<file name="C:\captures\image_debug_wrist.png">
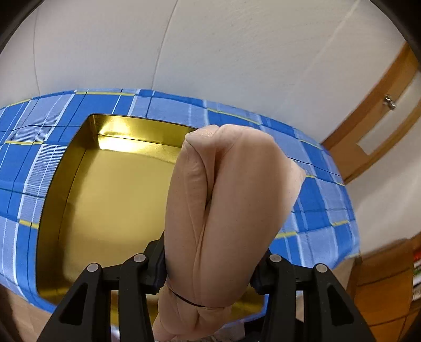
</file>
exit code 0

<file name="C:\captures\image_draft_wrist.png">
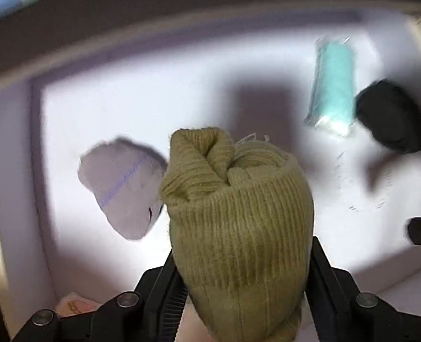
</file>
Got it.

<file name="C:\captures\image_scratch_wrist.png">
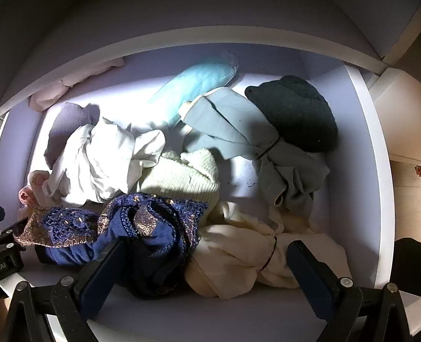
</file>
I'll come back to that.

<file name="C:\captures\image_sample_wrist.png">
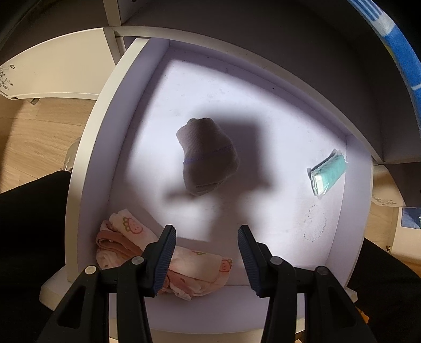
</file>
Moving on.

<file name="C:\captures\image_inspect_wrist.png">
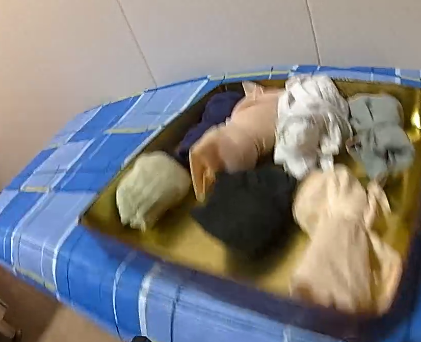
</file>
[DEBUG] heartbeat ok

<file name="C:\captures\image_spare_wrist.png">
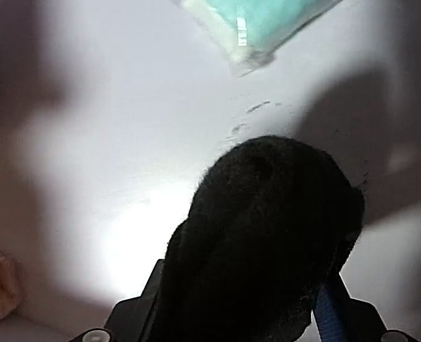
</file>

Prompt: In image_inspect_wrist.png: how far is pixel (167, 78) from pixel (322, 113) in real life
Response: about 50.2 cm

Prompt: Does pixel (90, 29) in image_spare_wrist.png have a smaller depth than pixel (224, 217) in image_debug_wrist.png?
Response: no

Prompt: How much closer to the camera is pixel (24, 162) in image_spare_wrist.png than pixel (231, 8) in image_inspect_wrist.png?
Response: 26.9 cm

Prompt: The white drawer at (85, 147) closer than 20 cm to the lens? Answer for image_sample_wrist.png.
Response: yes

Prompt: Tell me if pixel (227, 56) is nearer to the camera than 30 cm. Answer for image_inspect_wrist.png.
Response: no

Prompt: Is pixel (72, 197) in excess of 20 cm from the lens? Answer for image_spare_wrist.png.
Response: yes

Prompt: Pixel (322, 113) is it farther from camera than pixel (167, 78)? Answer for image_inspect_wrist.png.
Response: no

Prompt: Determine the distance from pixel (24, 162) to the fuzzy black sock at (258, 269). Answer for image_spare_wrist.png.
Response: about 23.6 cm

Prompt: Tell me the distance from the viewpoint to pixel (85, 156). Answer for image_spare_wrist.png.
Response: about 24.3 cm

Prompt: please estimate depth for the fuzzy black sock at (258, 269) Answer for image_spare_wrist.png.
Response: about 8.4 cm

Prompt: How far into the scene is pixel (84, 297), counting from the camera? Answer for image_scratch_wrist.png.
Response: about 5.1 cm

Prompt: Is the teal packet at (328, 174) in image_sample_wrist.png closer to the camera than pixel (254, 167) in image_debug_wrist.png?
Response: no

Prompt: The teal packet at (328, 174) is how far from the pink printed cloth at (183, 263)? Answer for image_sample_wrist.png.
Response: about 24.9 cm

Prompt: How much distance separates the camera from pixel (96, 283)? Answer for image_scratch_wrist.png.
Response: about 6.3 cm

